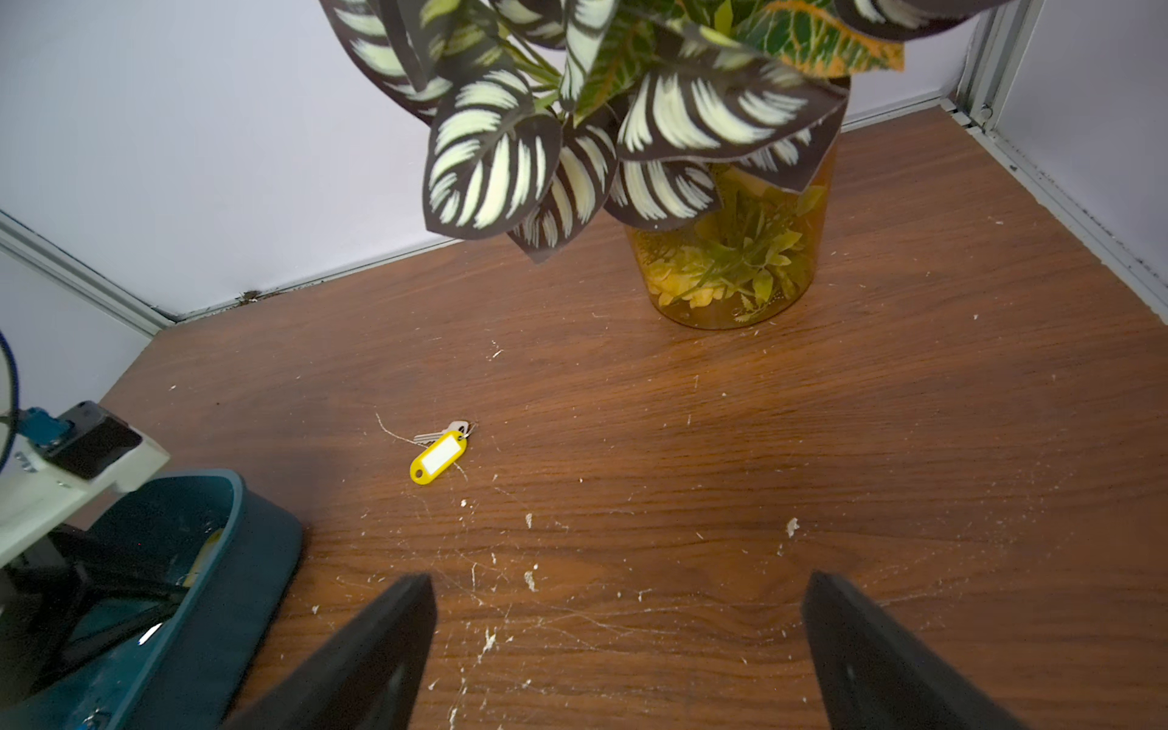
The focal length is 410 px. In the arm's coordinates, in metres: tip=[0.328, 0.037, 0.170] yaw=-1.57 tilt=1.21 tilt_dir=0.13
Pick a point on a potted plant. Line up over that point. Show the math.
Potted plant: at (726, 252)
Where the gripper would land: (711, 688)
Gap right in the picture ≈ 0.054 m
Gap up in the picture ≈ 0.209 m
Picture right, in the arm's axes = (cos(yaw), sin(yaw)) = (cos(-1.57), sin(-1.57)) = (0.001, -1.000)
Picture up, in the arm's axes = (-sin(yaw), cos(yaw)) = (1.000, 0.001)
Move = gap right × picture right + gap up × picture up = 0.054 × (0.001, -1.000) + 0.209 × (1.000, 0.001) = (0.209, -0.054) m
Target = tip + move = (0.328, 0.037) + (0.209, -0.054) = (0.537, -0.017) m
Distance to move = √(0.209² + (-0.054)²) = 0.216 m
Already lined up (within 0.02 m)? 0.216 ≥ 0.02, so no
